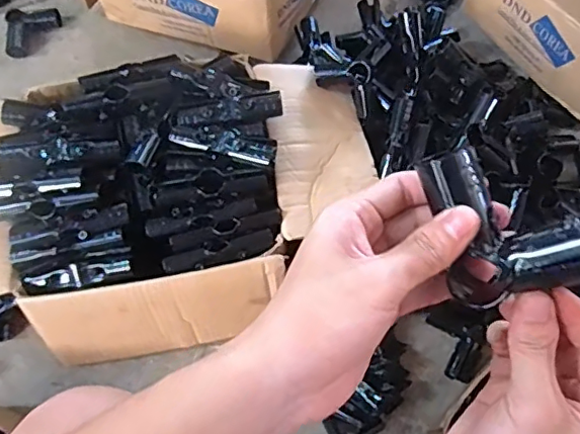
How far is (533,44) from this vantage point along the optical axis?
84.4 centimetres

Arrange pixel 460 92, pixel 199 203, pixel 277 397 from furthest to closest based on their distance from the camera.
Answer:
pixel 460 92 → pixel 199 203 → pixel 277 397

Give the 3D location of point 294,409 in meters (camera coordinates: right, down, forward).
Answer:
(0.003, 0.088, 0.269)

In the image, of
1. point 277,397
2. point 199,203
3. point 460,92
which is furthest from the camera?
point 460,92

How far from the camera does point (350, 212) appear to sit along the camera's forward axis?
0.29m

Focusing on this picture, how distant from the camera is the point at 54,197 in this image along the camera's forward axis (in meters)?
0.68

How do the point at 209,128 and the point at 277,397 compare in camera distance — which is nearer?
the point at 277,397

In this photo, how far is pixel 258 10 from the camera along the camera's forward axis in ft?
2.69

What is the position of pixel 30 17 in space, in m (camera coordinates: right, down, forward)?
(-0.428, -0.337, 0.975)

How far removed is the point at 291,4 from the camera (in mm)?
861

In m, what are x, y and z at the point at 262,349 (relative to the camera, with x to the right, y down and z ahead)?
(-0.011, 0.059, 0.261)

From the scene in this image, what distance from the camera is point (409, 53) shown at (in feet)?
2.65

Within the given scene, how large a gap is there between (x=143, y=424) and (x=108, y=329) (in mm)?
474

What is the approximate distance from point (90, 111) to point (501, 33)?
64.6cm

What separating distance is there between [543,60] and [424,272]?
0.72m

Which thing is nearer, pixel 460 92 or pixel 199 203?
pixel 199 203

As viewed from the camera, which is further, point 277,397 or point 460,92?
point 460,92

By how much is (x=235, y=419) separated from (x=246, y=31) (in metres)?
0.71

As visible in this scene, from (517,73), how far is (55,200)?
28.99 inches

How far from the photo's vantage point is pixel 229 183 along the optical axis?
682mm

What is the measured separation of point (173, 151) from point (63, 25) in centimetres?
45.7

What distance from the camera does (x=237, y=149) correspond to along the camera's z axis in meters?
0.68

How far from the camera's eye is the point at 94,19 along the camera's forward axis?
3.281 feet
